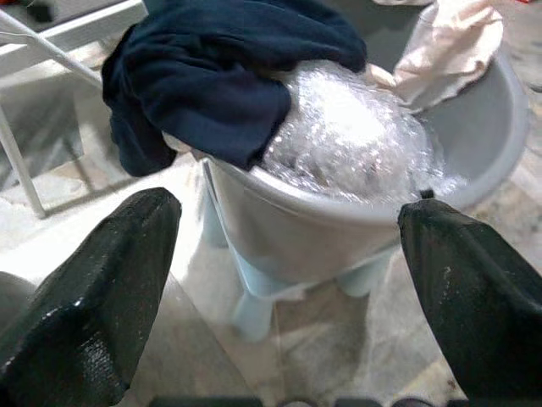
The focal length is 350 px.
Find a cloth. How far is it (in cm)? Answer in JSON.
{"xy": [452, 46], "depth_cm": 33.3}
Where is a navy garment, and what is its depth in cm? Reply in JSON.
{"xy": [179, 75], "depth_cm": 24.5}
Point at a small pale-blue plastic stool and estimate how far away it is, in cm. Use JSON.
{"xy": [262, 290], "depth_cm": 50.0}
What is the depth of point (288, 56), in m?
0.267
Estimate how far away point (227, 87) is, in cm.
24.2
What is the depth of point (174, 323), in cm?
71.8
